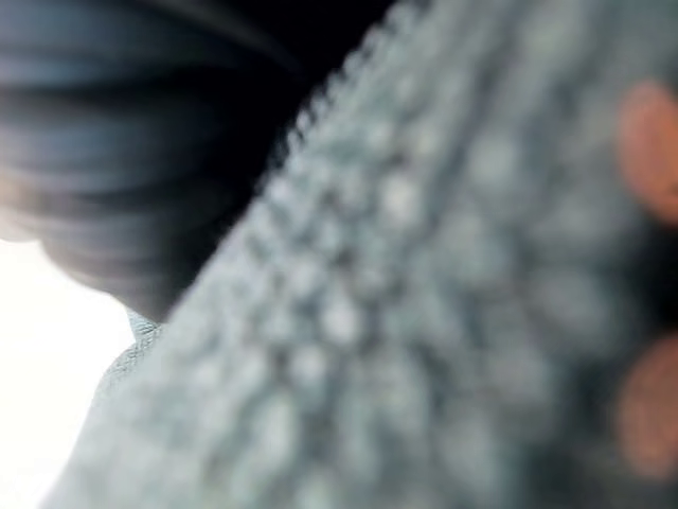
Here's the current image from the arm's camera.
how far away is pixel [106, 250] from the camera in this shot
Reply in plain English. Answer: About 5.0cm.
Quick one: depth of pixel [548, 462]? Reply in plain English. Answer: I'd estimate 3.7cm.
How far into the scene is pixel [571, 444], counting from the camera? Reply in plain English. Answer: Depth: 3.8cm.
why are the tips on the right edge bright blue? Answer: They're not blue, they're orange.
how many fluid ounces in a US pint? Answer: 16 US fluid ounces
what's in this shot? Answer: A blurry close-up of bumpy grey-green textured material, with a dark ribbed shape at upper left, a bright white area at lower left and two orange tips at the right edge.
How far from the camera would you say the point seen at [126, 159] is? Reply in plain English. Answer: 4.6cm or so.
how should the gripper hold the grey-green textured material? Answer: Gently, without snagging or pulling the surface.
